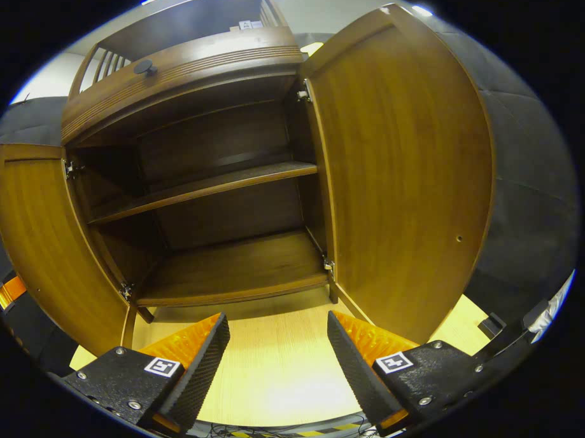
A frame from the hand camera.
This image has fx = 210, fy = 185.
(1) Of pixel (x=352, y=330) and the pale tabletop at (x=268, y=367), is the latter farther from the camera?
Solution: Yes
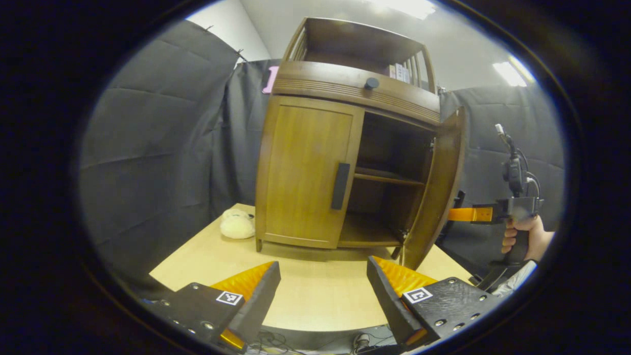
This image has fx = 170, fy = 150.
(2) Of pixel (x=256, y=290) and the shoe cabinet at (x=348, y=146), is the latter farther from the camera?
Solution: Yes
